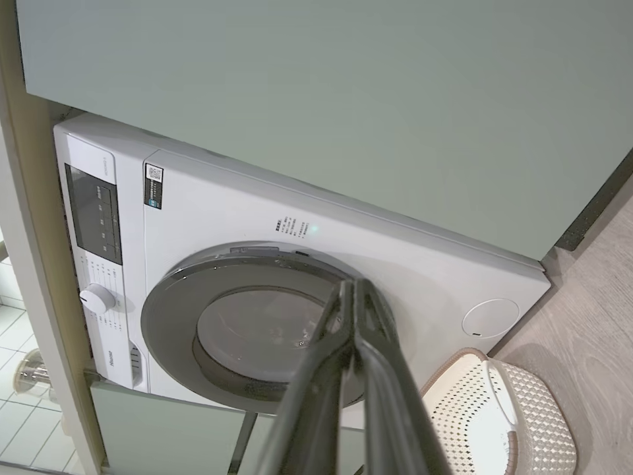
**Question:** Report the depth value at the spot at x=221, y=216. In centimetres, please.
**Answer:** 48.8 centimetres, roughly.

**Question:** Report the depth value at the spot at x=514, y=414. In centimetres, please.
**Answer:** 42.1 centimetres, roughly.

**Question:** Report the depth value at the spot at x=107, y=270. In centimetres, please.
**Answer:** 60.3 centimetres, roughly.

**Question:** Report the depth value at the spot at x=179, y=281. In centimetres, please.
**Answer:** 54.6 centimetres, roughly.

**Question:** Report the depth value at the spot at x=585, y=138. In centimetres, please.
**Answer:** 39.9 centimetres, roughly.

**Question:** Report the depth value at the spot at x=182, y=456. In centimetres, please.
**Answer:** 96.2 centimetres, roughly.

